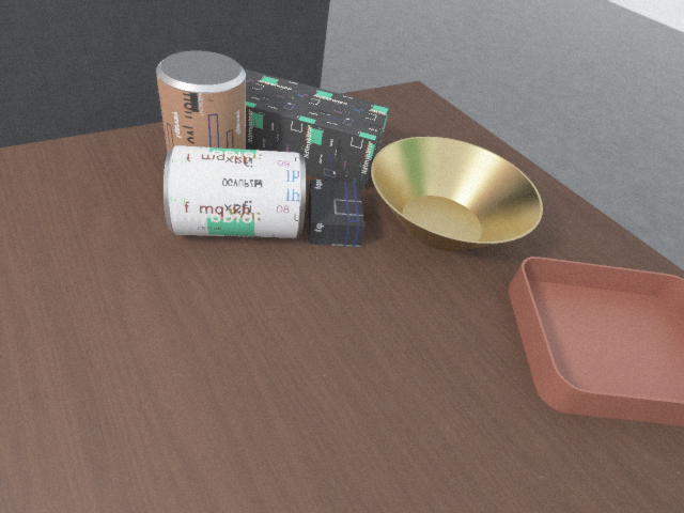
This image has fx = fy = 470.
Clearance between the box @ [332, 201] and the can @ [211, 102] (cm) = 7
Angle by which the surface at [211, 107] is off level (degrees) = 90
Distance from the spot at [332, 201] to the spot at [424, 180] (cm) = 12
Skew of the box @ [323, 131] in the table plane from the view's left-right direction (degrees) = 15
